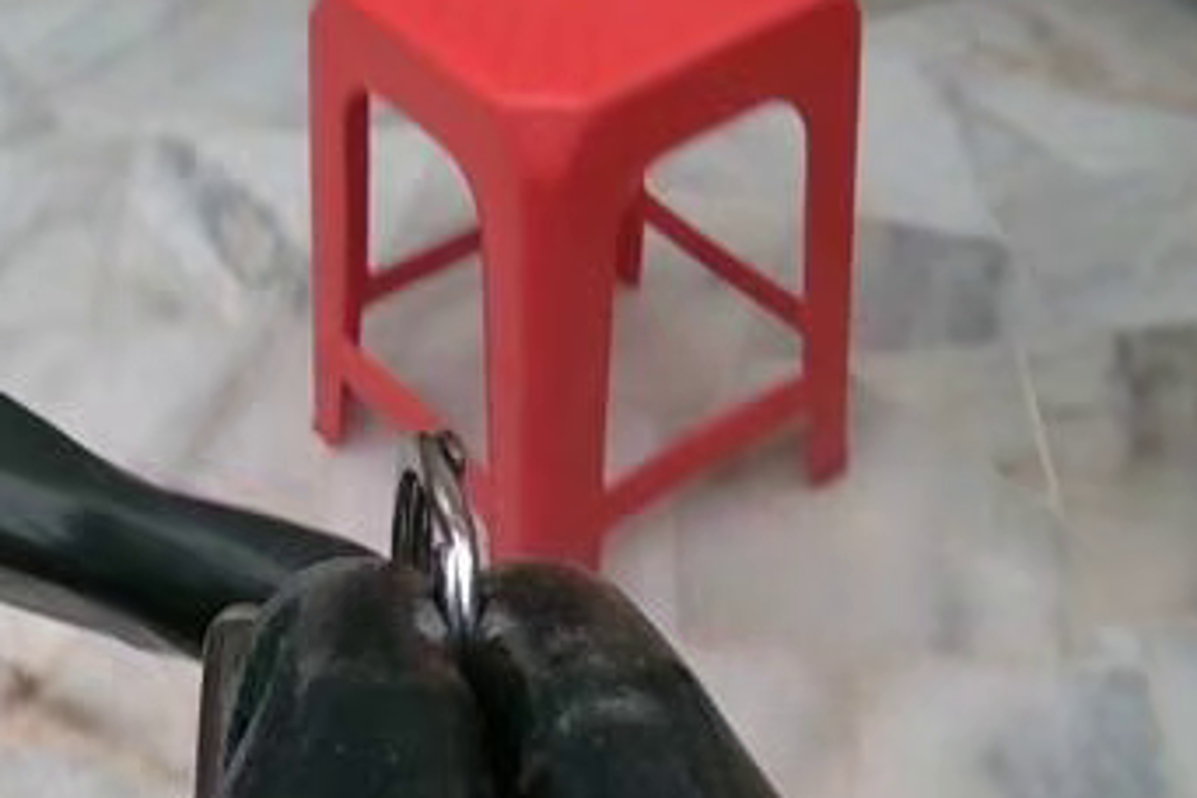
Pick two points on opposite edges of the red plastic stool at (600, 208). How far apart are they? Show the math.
Real size ≈ 36.7 cm
Opposite edges: (316, 208), (852, 208)
Size in pixels = 852 − 316 = 536 px
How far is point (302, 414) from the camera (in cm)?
119.7
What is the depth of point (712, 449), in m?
0.989
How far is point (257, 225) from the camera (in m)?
1.370
